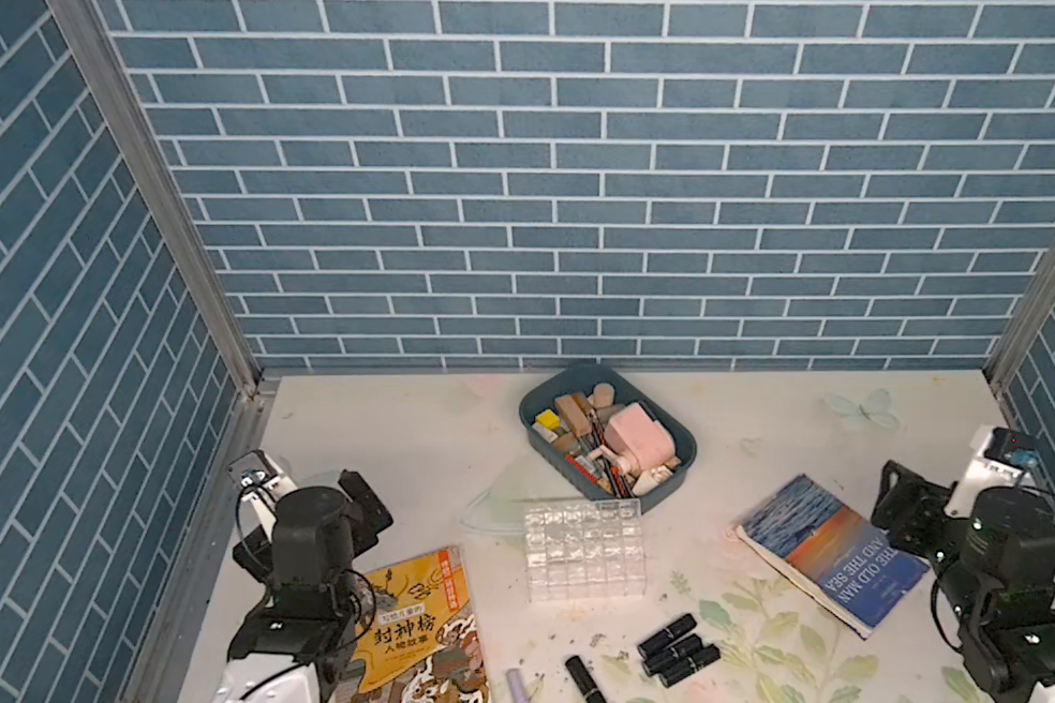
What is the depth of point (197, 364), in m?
1.133
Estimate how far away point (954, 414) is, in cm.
121.1
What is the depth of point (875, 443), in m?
1.180
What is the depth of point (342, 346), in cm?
123.9
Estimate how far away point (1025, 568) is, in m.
0.599
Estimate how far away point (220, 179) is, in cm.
101.1
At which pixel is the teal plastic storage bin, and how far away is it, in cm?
(597, 428), 111.7 cm
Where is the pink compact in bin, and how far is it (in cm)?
(632, 432), 106.8 cm
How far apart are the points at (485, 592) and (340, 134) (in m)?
0.592
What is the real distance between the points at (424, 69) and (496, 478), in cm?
52.3
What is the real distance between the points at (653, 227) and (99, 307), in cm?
68.1
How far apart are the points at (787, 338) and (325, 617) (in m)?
0.836
